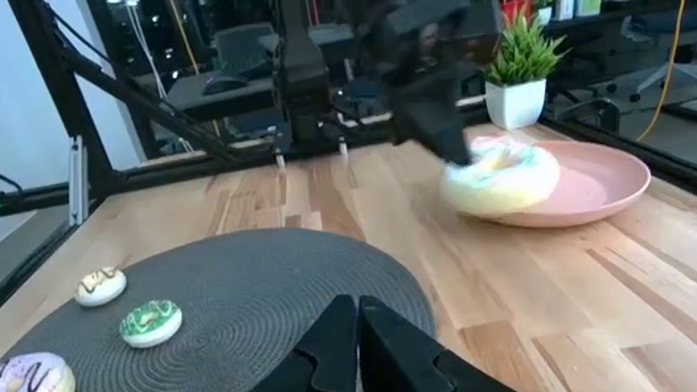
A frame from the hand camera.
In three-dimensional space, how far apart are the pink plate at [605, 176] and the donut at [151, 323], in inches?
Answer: Approximately 19.0 in.
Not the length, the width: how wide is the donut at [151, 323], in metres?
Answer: Approximately 0.050 m.
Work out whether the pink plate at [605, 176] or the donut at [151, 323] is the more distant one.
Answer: The pink plate.
